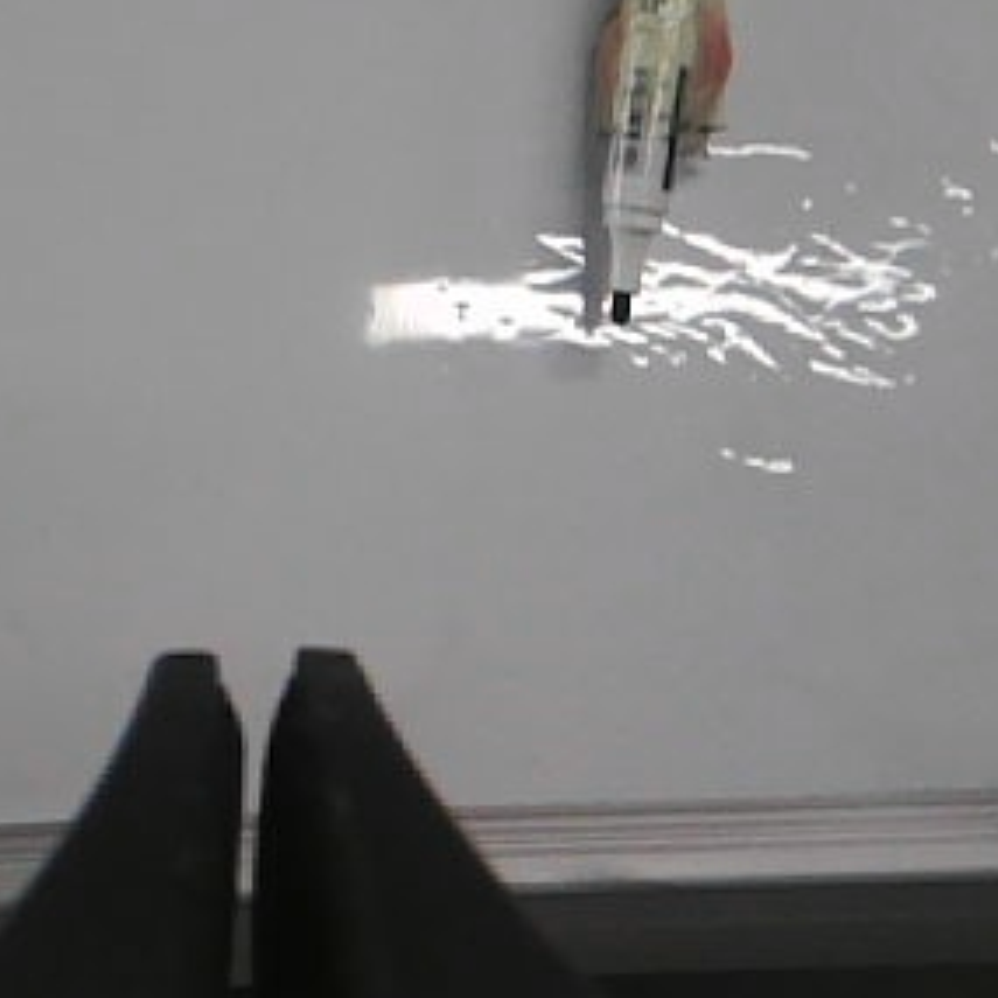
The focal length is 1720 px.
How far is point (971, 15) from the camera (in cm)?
39.9
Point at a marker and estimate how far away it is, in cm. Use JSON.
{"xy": [653, 120], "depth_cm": 37.4}
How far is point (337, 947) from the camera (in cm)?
8.0
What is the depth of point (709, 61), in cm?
38.2
